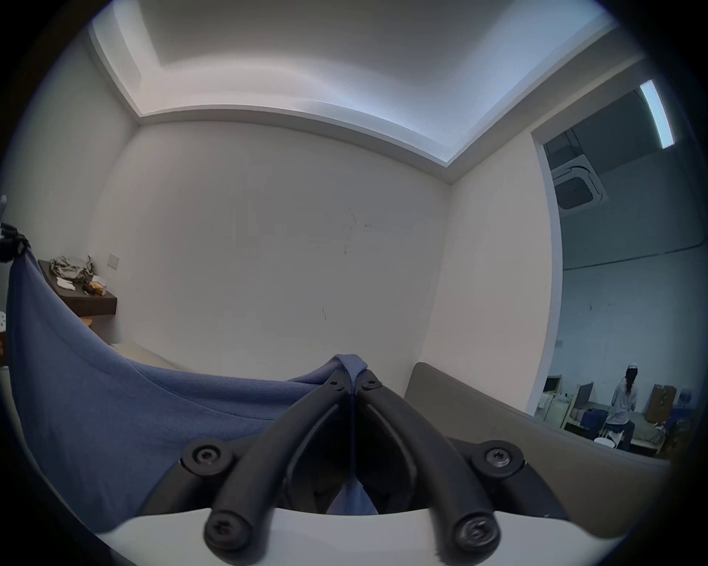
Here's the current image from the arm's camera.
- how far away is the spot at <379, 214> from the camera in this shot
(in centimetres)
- 132.9 centimetres
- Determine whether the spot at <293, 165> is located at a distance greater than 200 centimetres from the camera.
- no
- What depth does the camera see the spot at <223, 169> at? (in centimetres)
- 114.3 centimetres
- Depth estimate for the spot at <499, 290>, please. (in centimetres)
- 82.2 centimetres
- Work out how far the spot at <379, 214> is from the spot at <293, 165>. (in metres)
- 0.682 metres
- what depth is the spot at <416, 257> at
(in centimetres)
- 135.4 centimetres
